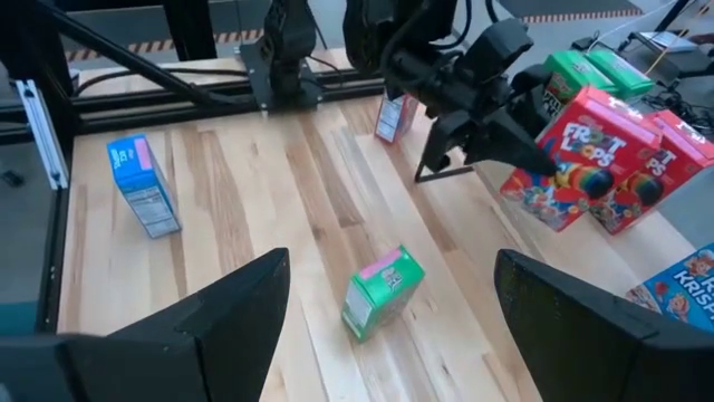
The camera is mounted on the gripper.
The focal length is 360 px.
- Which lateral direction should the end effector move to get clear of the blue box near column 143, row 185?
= right
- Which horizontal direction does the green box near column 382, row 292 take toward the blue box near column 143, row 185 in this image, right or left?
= left
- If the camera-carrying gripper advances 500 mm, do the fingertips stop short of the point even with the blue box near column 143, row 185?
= no
